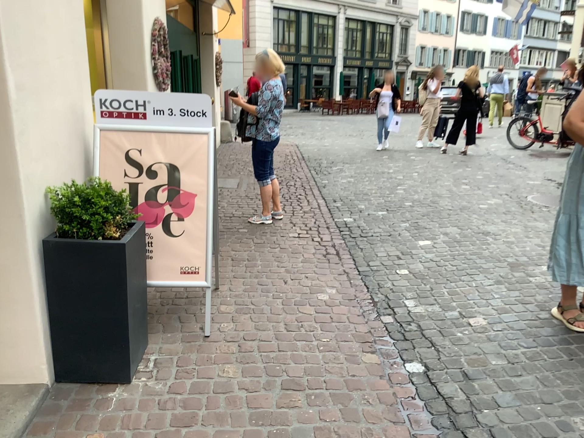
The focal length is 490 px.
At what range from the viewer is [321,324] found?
2.95 m

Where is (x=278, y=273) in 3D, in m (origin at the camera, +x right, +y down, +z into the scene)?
(-0.07, 0.41, 3.69)

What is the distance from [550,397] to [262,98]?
133 inches

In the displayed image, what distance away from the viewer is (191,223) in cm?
272

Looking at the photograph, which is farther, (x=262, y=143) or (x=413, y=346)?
(x=262, y=143)

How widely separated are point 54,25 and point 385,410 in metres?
2.34

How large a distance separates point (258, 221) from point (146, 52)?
188 cm

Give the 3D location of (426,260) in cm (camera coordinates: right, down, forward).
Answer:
(114, 33, 397)

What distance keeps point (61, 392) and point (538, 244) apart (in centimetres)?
385

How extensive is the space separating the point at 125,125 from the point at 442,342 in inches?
84.8

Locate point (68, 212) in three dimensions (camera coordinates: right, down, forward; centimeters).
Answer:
(-96, -3, 213)

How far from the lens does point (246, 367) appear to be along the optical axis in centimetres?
245

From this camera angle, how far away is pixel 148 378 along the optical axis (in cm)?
233

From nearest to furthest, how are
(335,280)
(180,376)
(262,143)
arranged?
1. (180,376)
2. (335,280)
3. (262,143)

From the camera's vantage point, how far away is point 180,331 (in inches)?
109

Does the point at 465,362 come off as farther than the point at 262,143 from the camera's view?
No

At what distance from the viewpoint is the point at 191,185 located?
272cm

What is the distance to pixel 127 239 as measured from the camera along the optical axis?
86.2 inches

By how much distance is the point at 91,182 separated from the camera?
2.33 m

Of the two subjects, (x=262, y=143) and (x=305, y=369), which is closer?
(x=305, y=369)

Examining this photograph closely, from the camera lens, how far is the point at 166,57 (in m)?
4.58

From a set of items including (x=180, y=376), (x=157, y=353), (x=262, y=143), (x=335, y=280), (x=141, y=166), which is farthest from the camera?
(x=262, y=143)

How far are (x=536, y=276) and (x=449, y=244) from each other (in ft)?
2.83
